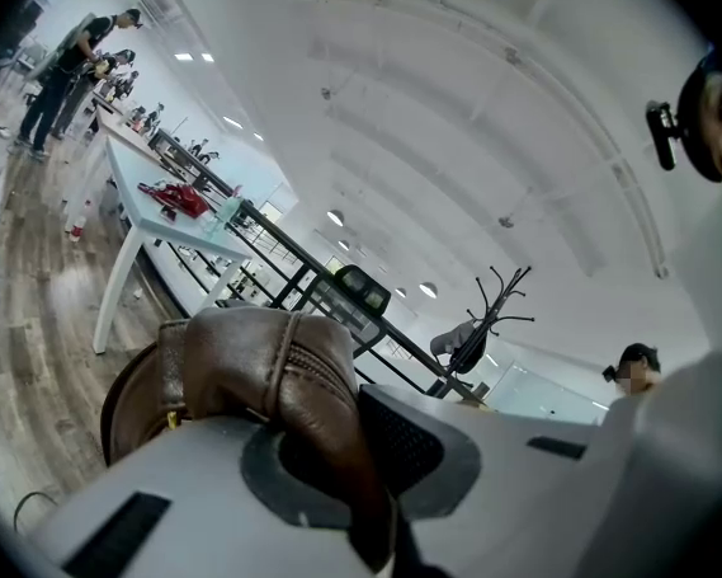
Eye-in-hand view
Input: Guess how far the spot at pixel (x=330, y=121) is from the lens.
Output: The depth is 306 cm.
Input: Guess how far the spot at pixel (x=492, y=156) is from the lens.
Output: Somewhere near 195 cm.
Input: What's the depth to the spot at pixel (x=352, y=301)?
Output: Close to 105 cm.
Input: Depth estimate for the spot at pixel (x=465, y=225), please.
Output: Maybe 340 cm.
Input: Depth comparison between the spot at pixel (x=393, y=172) and the spot at pixel (x=477, y=347): which is farther?
Output: The spot at pixel (x=393, y=172) is the farther one.
